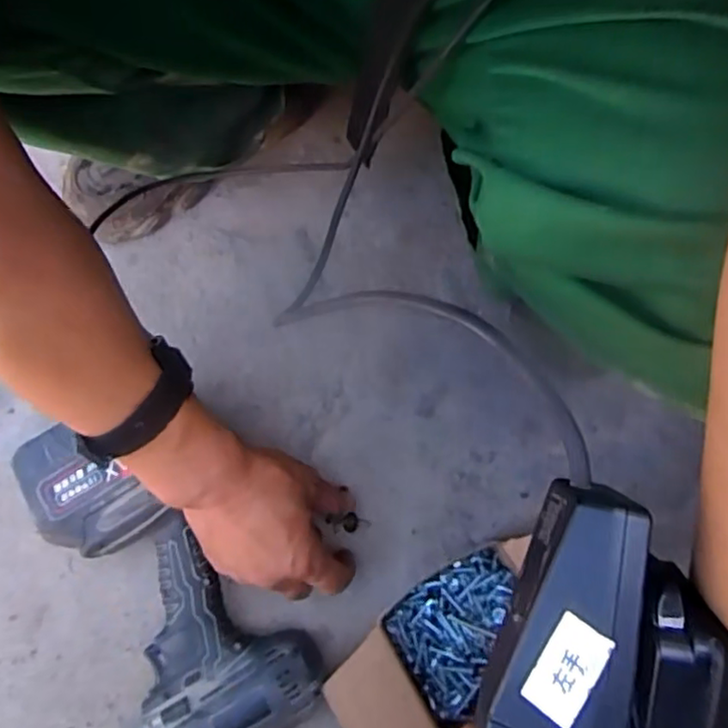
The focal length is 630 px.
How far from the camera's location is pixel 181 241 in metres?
0.552

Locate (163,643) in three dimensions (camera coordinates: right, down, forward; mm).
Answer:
(-138, 190, 437)

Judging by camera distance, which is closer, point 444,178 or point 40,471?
point 40,471

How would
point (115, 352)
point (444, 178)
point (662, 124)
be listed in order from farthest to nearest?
1. point (444, 178)
2. point (115, 352)
3. point (662, 124)

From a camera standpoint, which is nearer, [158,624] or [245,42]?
[245,42]

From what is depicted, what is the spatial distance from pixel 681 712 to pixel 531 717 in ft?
0.106

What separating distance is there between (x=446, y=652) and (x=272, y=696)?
123 millimetres

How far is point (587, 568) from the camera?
15.6cm

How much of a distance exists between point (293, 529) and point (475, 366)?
21.8 cm

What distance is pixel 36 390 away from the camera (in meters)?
0.293

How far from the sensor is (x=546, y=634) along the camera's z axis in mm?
159

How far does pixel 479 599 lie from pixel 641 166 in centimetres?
36.7

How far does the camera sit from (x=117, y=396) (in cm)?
32.1

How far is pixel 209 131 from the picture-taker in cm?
46.7

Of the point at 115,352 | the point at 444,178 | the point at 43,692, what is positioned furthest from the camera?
the point at 444,178

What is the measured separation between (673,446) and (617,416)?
0.046 metres

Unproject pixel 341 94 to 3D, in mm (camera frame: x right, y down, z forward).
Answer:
(-22, -258, 577)

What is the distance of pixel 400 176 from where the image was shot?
22.31 inches

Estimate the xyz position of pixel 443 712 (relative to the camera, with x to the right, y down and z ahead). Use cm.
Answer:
(5.1, 23.2, 45.0)

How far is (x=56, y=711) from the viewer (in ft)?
1.524

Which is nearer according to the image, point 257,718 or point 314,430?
point 257,718

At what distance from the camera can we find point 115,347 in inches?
12.31

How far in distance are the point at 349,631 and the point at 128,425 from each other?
26.1cm
